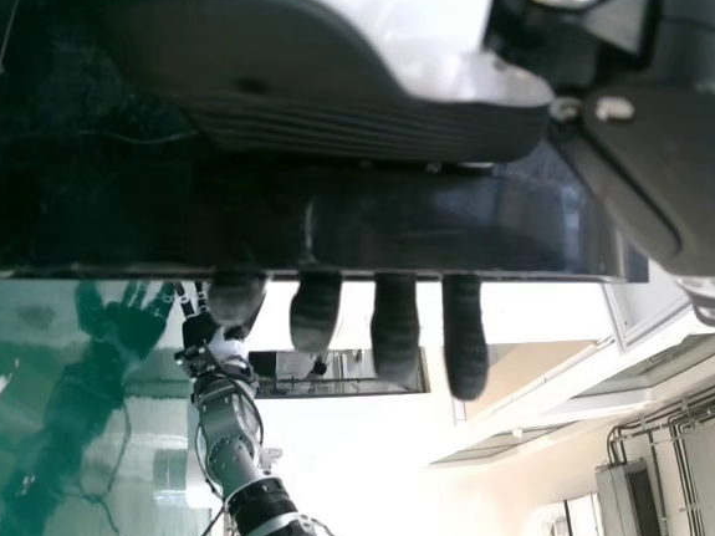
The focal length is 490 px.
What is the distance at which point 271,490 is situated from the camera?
396 mm

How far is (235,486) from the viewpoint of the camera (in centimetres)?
39.5

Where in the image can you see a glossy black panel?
[335, 230]

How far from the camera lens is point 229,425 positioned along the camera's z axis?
1.438ft

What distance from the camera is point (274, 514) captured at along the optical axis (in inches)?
14.76

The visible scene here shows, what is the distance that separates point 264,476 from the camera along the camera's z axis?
40.6 centimetres

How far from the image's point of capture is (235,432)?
43.3cm

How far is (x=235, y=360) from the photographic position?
1.672 ft
